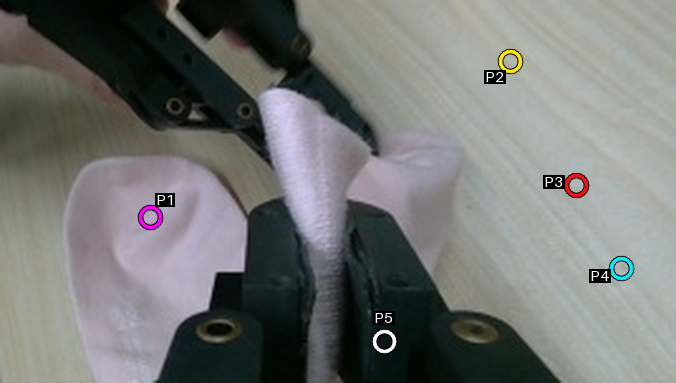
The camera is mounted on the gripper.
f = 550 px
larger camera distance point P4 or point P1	Point P1.
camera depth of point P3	0.208m.
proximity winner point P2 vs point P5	Point P5.
